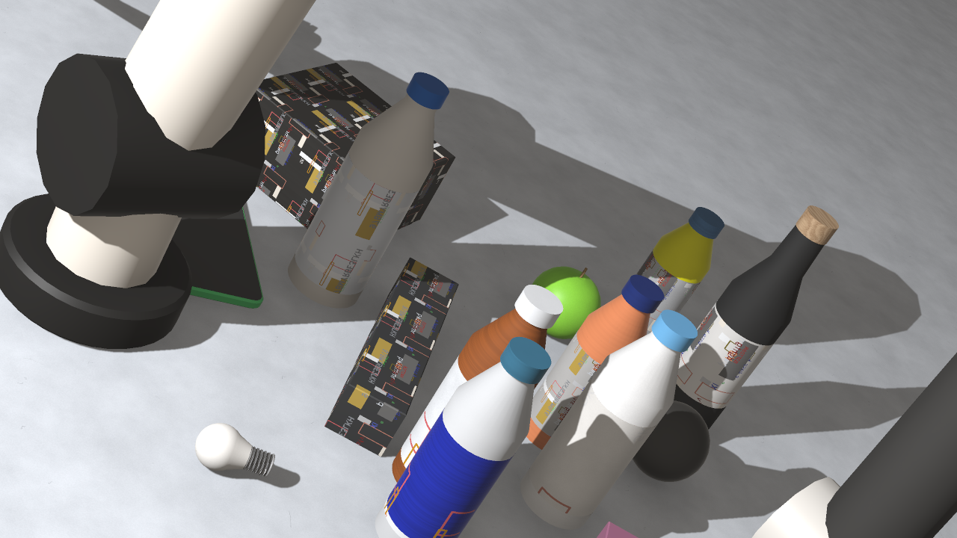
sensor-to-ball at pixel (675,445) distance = 117.9 centimetres
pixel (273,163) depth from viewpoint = 126.7 centimetres
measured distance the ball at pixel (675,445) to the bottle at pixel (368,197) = 31.4 centimetres
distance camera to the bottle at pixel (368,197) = 113.6 centimetres
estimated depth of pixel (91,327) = 100.0 centimetres
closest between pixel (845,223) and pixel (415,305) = pixel (415,305)
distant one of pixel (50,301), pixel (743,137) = pixel (743,137)
